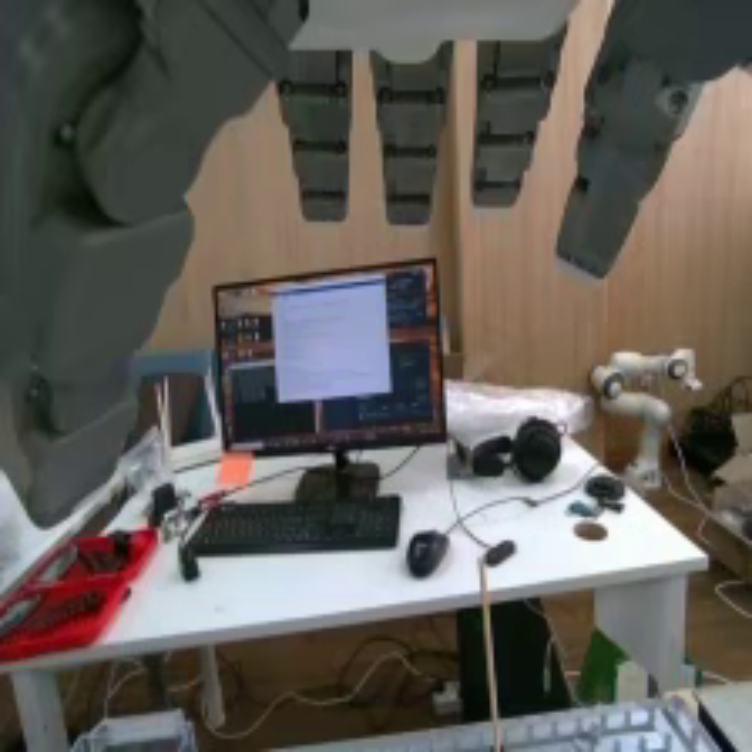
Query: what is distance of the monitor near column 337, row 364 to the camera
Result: roughly 1054 millimetres
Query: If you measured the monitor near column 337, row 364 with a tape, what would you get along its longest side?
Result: roughly 509 millimetres
